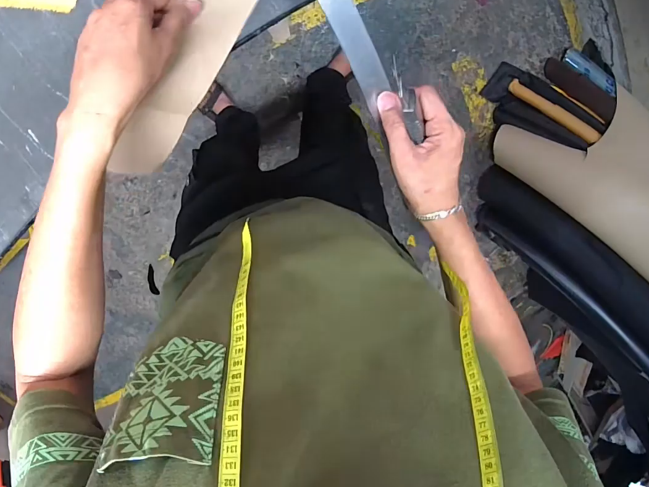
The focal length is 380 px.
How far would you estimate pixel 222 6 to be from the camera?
0.928 feet

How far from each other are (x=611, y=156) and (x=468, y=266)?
1275mm

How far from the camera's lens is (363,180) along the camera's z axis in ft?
1.962

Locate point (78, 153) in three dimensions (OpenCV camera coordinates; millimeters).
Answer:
(-160, -63, 209)

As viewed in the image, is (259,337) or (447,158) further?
(447,158)

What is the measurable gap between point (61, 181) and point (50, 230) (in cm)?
3.7

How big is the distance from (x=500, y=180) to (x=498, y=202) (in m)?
0.098

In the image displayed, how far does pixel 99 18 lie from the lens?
20.1cm

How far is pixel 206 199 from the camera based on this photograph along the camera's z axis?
0.546 meters

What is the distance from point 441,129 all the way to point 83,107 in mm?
283

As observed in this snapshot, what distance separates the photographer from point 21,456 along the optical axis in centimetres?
17.8

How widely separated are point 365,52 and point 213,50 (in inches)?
5.58

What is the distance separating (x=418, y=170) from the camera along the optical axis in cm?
32.8

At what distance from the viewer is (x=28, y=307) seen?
0.222 m

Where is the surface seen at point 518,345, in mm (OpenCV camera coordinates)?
(216, 106, 367)

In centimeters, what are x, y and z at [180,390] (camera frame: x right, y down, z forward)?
(-8.5, 8.9, 20.5)

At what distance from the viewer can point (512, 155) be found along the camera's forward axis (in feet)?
4.487

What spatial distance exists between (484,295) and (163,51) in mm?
364

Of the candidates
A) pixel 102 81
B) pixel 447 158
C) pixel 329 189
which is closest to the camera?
pixel 102 81

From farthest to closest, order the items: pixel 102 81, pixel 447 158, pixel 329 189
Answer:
1. pixel 329 189
2. pixel 447 158
3. pixel 102 81

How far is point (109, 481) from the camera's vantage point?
0.167 m

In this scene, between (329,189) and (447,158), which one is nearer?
(447,158)
